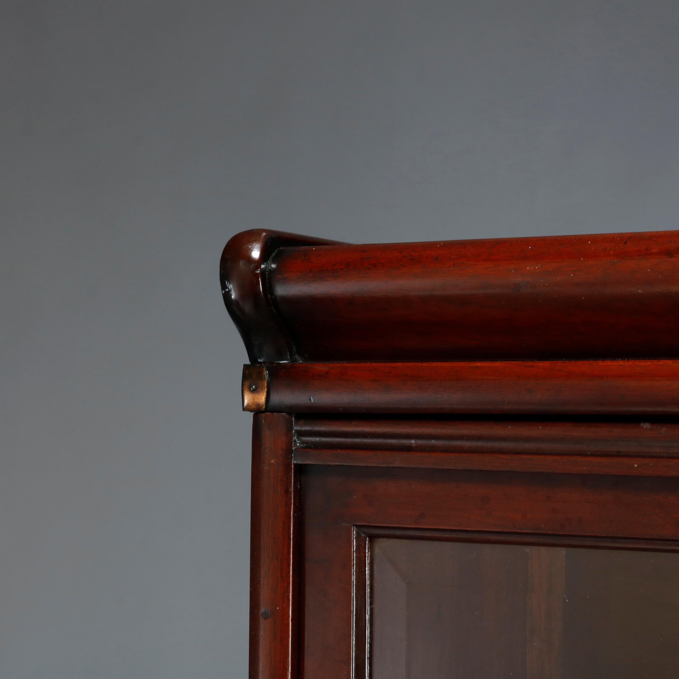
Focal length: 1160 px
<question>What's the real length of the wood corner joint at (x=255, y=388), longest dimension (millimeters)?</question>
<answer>about 31 mm</answer>
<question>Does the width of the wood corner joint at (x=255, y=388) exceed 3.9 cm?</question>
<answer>no</answer>
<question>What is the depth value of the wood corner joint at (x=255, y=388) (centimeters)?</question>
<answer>about 75.7 cm</answer>
